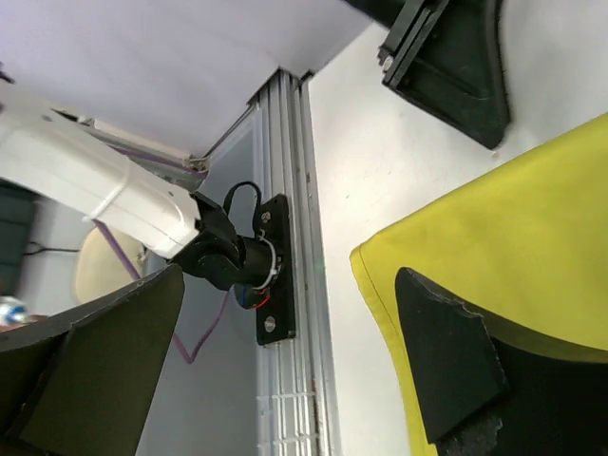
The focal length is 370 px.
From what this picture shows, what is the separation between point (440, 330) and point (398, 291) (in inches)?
1.83

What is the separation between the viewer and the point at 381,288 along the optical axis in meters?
0.288

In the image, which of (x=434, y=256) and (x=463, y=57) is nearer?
(x=463, y=57)

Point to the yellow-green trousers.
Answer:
[494,209]

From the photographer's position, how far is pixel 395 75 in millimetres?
238

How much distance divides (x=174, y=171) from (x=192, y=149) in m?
0.058

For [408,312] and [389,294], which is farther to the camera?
[389,294]

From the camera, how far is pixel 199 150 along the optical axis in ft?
2.491

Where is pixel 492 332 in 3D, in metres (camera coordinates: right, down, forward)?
(0.041, 0.022, 0.081)

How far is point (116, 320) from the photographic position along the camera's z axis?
0.096 metres

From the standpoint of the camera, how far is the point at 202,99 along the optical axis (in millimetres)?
645

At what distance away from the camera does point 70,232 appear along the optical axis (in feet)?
7.163

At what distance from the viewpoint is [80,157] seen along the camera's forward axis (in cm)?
29.8

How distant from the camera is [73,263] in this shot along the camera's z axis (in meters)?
2.115

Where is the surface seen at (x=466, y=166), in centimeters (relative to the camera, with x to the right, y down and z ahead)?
(14.0, -5.8, 32.0)

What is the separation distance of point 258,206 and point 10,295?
1975mm

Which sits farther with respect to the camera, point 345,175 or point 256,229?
point 256,229

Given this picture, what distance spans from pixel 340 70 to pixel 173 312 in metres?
0.440
